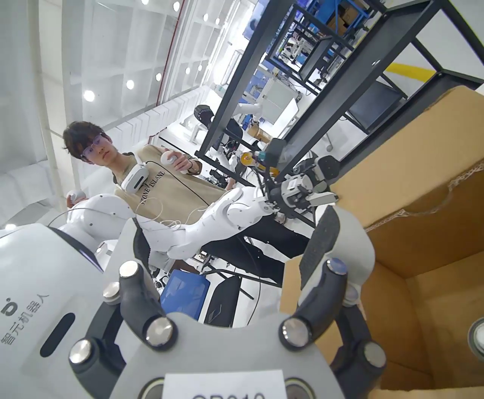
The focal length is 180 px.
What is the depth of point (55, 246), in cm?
31.6
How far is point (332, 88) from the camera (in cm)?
68.7
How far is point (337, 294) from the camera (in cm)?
6.6
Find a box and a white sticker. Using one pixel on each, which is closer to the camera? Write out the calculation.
Box: at (422, 295), depth ≈ 26.4 cm
White sticker: at (251, 384), depth ≈ 4.6 cm
Depths: 4.6 < 26.4
Answer: white sticker
